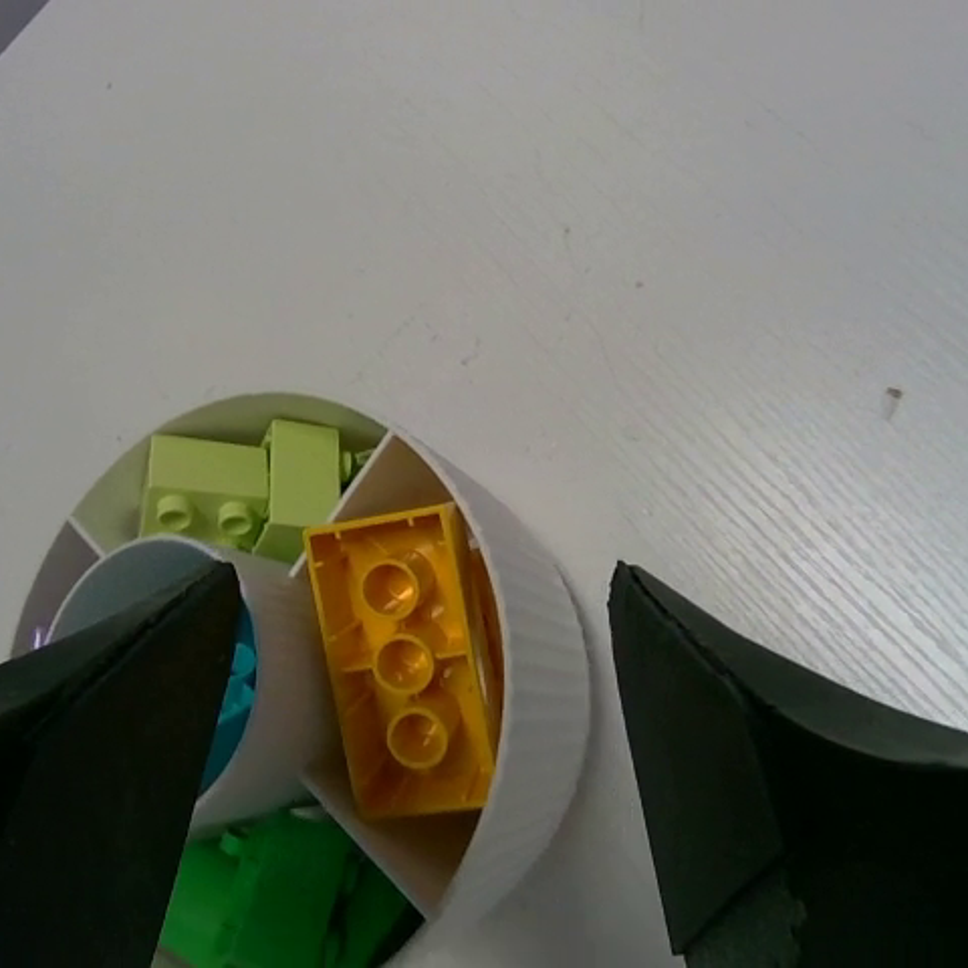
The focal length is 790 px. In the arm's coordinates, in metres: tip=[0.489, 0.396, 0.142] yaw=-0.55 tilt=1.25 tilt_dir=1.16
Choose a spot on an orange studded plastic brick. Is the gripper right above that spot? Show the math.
Orange studded plastic brick: at (402, 656)
Spot straight below the gripper: (464, 604)
Gap right in the image ≈ -0.014 m
Gap up in the image ≈ -0.010 m
Image right, in the arm's axes = (cos(yaw), sin(yaw)) = (cos(-0.55), sin(-0.55)) = (0.853, -0.523)
Image up, in the arm's axes = (-sin(yaw), cos(yaw)) = (0.523, 0.853)
Move = gap right × image right + gap up × image up = -0.014 × (0.853, -0.523) + (-0.010) × (0.523, 0.853) = (-0.017, -0.001) m
New position = tip + move = (0.489, 0.396) + (-0.017, -0.001) = (0.472, 0.395) m
Length of the move = √((-0.017)² + (-0.001)²) = 0.017 m
Lined up (within 0.02 m)? 0.017 < 0.02, so yes
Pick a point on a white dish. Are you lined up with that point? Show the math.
White dish: at (549, 650)
Spot straight below the gripper: (464, 604)
Gap right in the image ≈ 0.010 m
Gap up in the image ≈ -0.007 m
Image right, in the arm's axes = (cos(yaw), sin(yaw)) = (cos(-0.55), sin(-0.55)) = (0.853, -0.523)
Image up, in the arm's axes = (-sin(yaw), cos(yaw)) = (0.523, 0.853)
Move = gap right × image right + gap up × image up = 0.010 × (0.853, -0.523) + (-0.007) × (0.523, 0.853) = (0.005, -0.011) m
New position = tip + move = (0.489, 0.396) + (0.005, -0.011) = (0.494, 0.385) m
Length of the move = √(0.005² + (-0.011)²) = 0.012 m
Lined up (within 0.02 m)? 0.012 < 0.02, so yes
